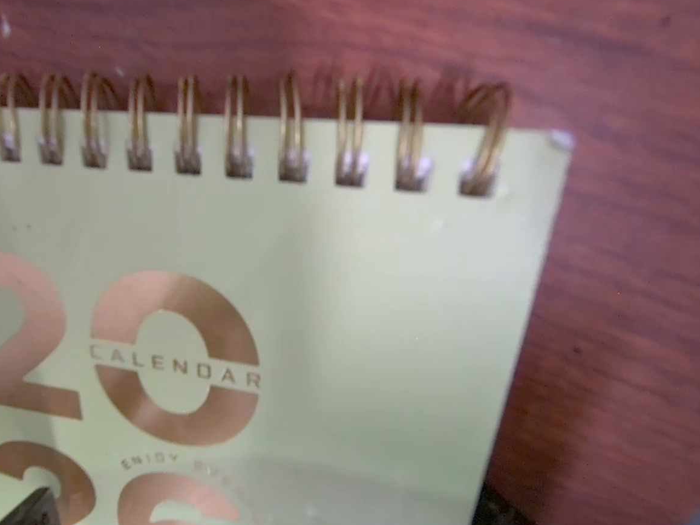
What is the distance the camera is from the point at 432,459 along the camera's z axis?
0.269 ft

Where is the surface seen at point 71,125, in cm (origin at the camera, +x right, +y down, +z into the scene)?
(-4.9, -2.3, 6.4)

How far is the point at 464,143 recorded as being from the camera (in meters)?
0.067

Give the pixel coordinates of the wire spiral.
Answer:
(141,117)

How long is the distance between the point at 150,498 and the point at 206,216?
0.215 ft

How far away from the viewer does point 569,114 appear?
71 millimetres

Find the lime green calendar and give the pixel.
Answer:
[180, 300]

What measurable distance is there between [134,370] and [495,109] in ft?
0.257

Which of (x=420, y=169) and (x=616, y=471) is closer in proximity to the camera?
(x=420, y=169)

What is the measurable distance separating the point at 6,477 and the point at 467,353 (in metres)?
0.107

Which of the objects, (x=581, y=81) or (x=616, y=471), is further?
(x=616, y=471)

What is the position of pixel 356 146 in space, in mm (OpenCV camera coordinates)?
(0, -17, 67)

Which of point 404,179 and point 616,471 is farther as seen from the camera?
point 616,471

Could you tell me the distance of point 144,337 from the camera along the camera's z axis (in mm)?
75

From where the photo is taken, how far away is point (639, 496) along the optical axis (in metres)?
0.096

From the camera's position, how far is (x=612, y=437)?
0.091 metres

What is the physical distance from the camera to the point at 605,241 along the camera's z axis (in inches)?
3.05

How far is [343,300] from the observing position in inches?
2.87

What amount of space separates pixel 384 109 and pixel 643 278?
51 millimetres
